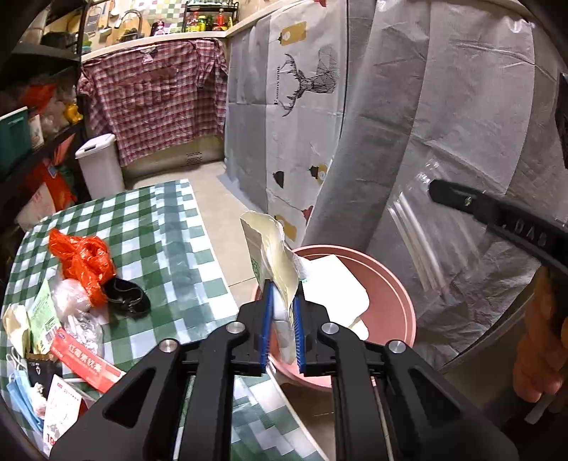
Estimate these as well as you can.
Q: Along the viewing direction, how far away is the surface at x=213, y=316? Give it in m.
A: 0.221 m.
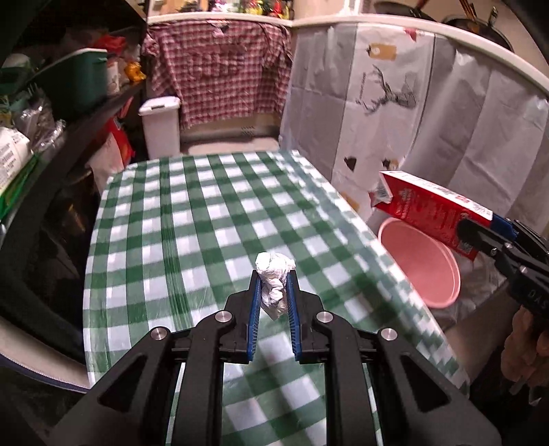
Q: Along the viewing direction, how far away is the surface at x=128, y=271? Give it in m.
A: 0.232 m.
